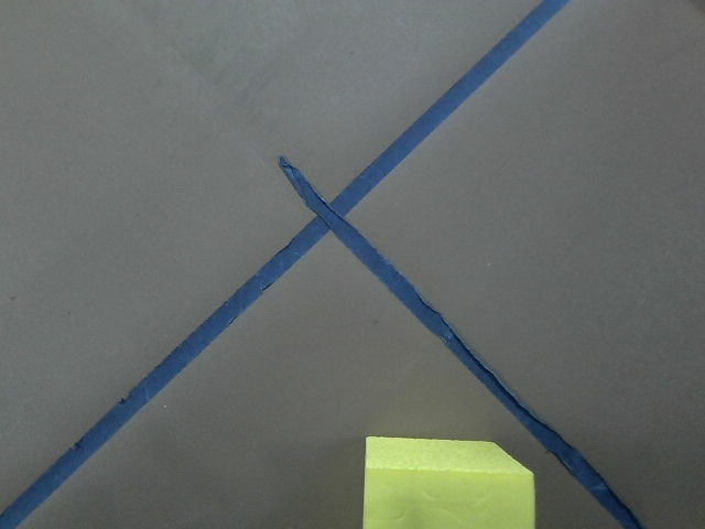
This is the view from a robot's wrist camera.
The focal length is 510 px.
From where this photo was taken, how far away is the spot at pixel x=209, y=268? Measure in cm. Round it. 24 centimetres.
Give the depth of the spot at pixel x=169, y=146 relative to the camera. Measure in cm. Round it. 25 centimetres.
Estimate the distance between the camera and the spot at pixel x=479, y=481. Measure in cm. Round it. 17 centimetres.
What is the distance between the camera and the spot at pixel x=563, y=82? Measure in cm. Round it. 24 centimetres.
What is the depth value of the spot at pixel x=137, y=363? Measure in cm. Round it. 24 centimetres.
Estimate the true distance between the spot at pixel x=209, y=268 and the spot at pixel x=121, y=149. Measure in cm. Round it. 7 centimetres.
